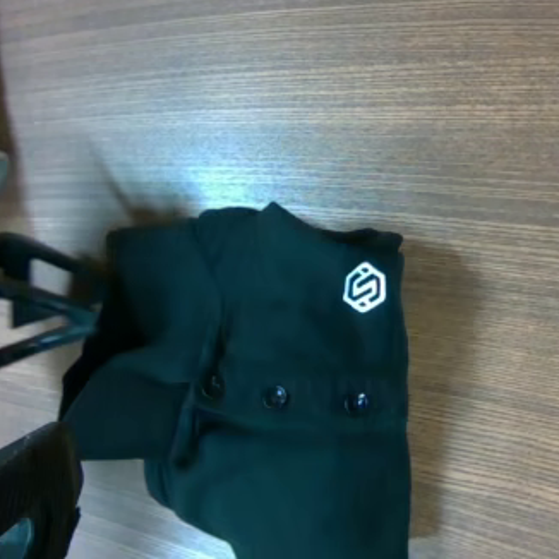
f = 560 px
Compute the lateral displacement of the small white logo from the center of the fingertips. Use millimetres. -> Probably 3 mm right.
how much further does the gripper need to advance to be level with the black garment at (235, 379)
Use millimetres. -> 173 mm ahead.
Still short of the small white logo after the jaws advance 100 mm straight ahead? Return a boolean. -> true
sideways move needed to align with the black garment at (235, 379) in millimetres? -> It comes to 67 mm left.
